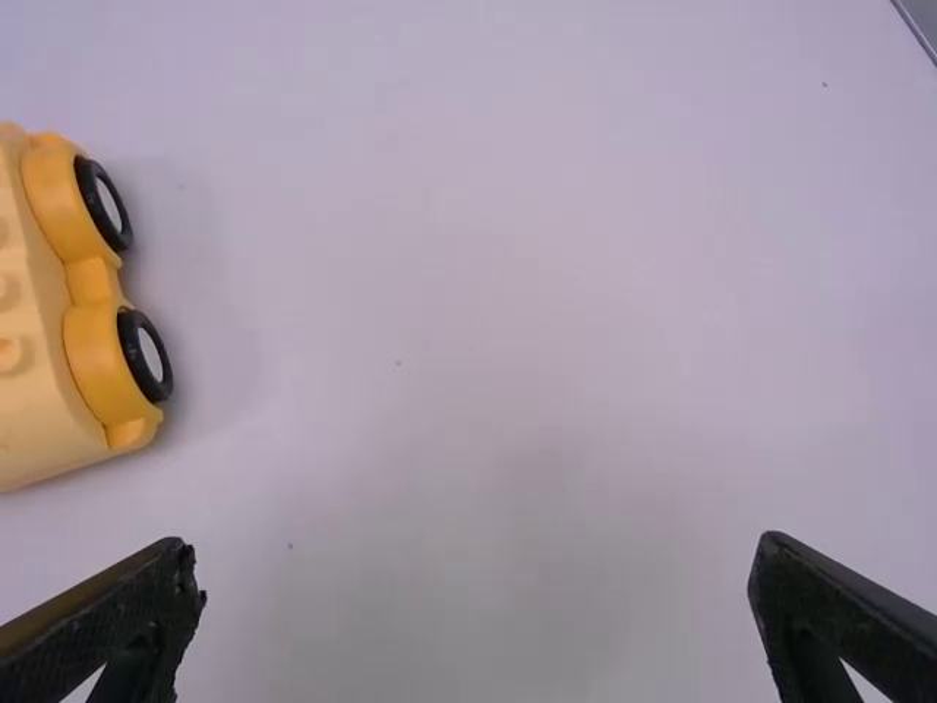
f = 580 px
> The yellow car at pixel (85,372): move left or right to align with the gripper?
right
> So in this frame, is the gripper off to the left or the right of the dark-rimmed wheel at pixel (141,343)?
right
